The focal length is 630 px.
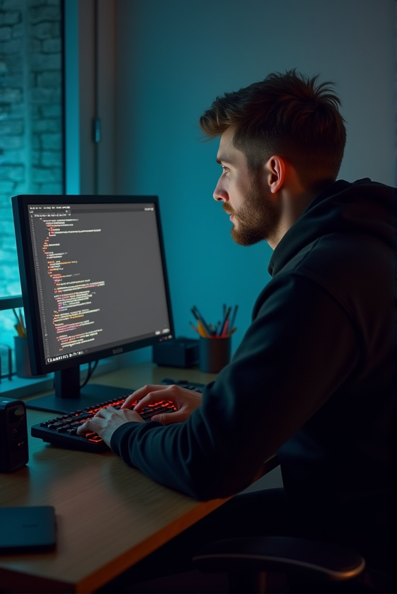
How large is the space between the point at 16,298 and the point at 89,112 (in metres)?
0.73

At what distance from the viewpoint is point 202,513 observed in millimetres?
1016

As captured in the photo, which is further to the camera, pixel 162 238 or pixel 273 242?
pixel 162 238

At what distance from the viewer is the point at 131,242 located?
173cm

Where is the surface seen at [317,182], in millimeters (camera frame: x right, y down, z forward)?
(251, -241, 1319)

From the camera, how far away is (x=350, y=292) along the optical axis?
38.5 inches

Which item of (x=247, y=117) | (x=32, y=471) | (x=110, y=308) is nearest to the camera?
(x=32, y=471)

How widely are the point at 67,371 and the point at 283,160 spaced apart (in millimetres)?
758

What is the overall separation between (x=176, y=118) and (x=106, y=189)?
1.15 feet

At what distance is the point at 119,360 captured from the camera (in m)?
2.28

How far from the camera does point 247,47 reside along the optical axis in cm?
204

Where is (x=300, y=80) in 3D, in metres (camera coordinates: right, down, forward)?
(0.23, -0.49, 1.42)

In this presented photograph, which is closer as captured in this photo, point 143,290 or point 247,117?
point 247,117

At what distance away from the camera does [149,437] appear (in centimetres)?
109

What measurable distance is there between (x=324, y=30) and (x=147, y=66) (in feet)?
2.05

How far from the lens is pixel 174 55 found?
2154 millimetres

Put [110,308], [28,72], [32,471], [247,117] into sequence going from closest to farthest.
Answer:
[32,471]
[247,117]
[110,308]
[28,72]

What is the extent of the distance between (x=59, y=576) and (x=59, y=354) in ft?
2.41

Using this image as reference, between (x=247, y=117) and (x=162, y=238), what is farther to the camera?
(x=162, y=238)

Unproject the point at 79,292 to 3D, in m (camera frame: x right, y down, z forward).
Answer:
(-0.29, -0.01, 1.53)

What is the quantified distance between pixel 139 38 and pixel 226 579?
178cm

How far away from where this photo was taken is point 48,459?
1.20 m

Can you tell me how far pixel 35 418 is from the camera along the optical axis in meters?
1.46
